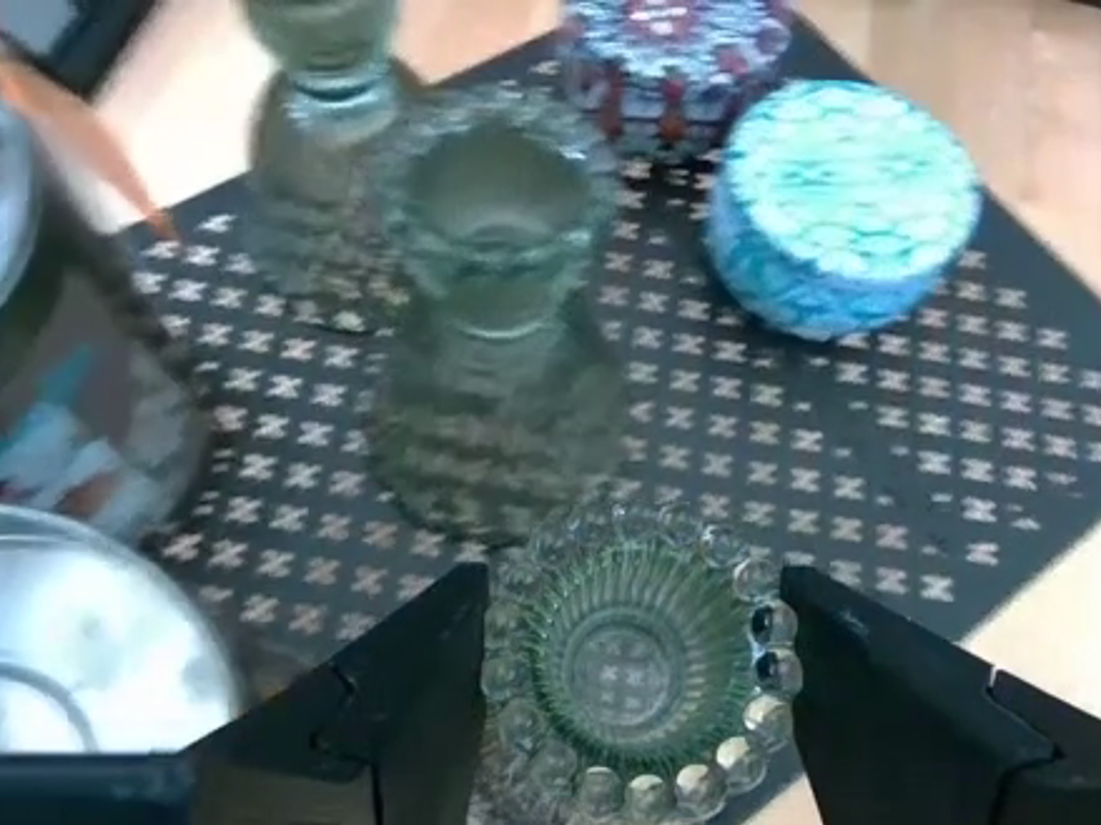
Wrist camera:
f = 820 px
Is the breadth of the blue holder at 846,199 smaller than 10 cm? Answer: Yep
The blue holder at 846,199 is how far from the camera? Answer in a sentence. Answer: That's 19.4 cm.
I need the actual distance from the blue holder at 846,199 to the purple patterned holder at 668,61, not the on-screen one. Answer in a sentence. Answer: It comes to 5.8 cm.
